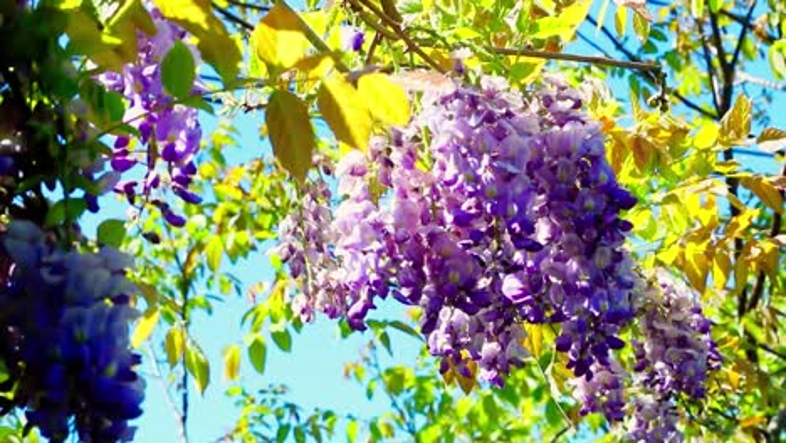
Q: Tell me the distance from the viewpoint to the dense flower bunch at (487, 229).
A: Approximately 1.34 m.
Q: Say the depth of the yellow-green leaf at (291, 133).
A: Approximately 1.16 m.
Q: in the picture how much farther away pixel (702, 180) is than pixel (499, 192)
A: Approximately 0.48 m.
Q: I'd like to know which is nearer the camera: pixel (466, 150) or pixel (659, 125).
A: Pixel (466, 150).
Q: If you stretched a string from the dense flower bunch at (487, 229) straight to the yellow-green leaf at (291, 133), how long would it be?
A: Approximately 0.23 m.
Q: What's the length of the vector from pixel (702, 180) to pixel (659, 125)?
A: Approximately 0.14 m.
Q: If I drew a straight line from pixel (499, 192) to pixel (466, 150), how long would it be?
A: Approximately 0.04 m.
